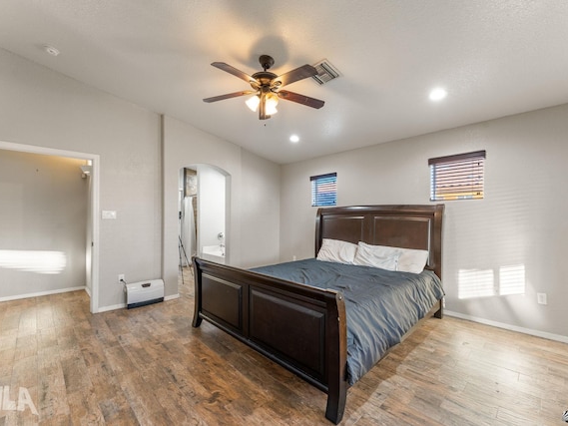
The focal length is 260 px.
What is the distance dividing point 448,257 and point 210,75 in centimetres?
388

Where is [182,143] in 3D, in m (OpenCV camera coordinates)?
(-1.73, -1.19, 4.52)

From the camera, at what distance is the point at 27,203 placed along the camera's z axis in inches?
177

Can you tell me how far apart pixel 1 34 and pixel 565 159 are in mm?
6318

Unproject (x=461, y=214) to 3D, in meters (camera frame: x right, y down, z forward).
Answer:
(2.41, 0.03, 3.50)

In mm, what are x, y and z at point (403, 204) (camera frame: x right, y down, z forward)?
(1874, -140, 4057)

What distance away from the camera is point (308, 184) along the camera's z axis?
18.2 ft

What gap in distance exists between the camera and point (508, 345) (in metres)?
2.76

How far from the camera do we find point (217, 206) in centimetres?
687

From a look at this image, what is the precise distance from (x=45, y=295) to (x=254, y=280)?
14.4 feet

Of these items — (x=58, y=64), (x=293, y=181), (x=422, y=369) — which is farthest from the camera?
(x=293, y=181)

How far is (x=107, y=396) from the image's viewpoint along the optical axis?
2.01 m

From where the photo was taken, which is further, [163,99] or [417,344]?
[163,99]

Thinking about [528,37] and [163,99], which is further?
[163,99]

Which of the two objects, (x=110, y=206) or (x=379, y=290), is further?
(x=110, y=206)

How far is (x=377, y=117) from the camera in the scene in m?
3.52

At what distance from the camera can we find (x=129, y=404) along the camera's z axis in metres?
1.93

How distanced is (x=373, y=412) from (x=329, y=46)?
295 centimetres

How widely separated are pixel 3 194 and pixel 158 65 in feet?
11.7

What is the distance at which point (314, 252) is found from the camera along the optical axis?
5171 mm

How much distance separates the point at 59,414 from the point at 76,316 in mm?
2216

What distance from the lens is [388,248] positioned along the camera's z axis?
12.6ft

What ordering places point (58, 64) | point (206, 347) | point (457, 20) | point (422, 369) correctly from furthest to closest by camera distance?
point (58, 64) → point (206, 347) → point (422, 369) → point (457, 20)
